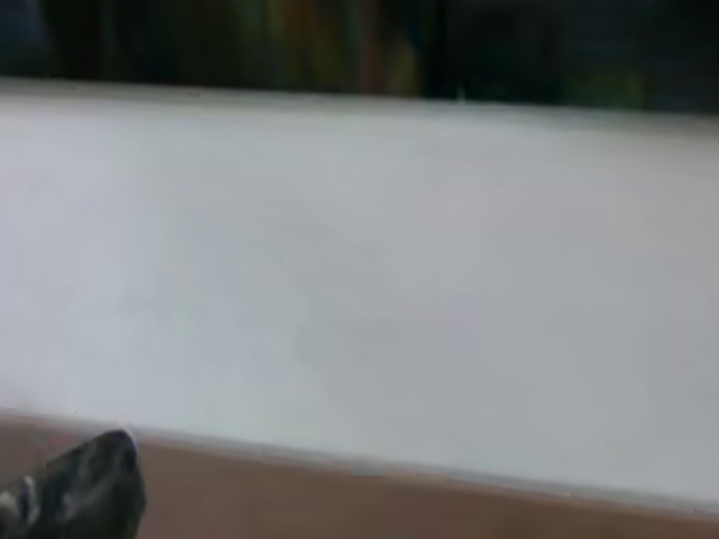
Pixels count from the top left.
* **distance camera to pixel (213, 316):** 683 mm
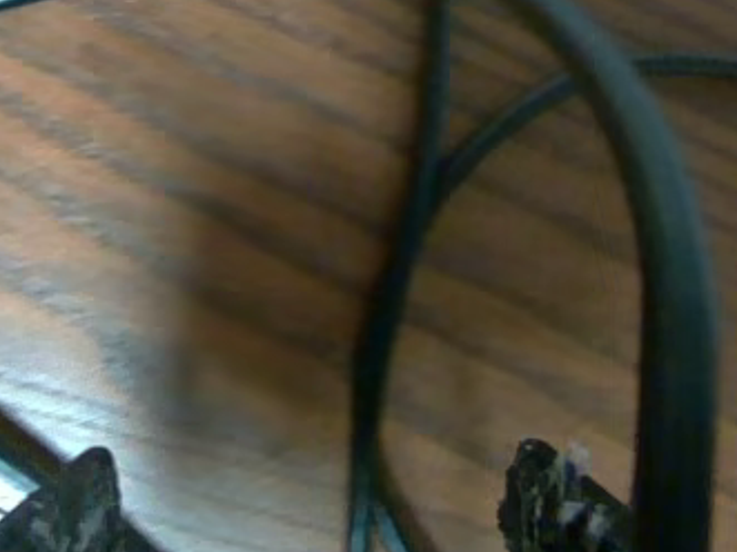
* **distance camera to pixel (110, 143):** 127 mm
